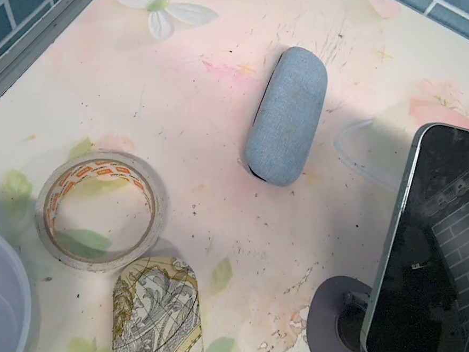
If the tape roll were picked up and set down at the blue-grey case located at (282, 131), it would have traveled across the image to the right.
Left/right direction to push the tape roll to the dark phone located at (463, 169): right.
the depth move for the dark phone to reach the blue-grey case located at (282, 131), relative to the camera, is farther
